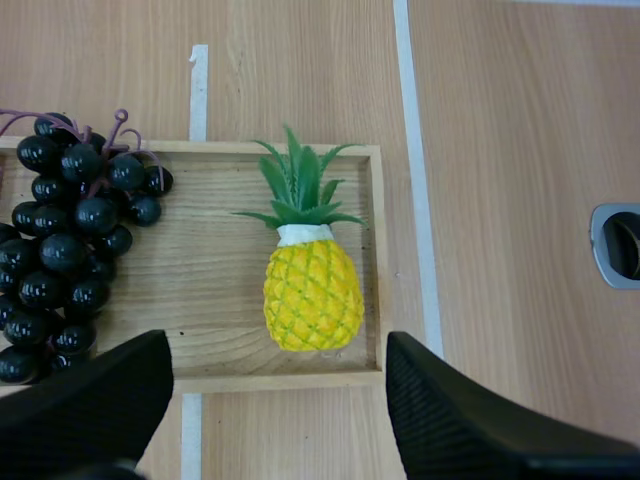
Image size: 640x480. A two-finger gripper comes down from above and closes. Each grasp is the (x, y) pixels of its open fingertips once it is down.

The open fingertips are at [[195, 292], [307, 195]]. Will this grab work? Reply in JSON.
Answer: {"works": false, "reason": "finger_hits_object"}

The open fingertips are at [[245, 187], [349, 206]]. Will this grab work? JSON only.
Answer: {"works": true}

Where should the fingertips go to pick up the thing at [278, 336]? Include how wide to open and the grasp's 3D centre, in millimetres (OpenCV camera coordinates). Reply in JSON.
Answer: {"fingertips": [[244, 241], [381, 270]], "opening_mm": 86, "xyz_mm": [-6, 8, 240]}

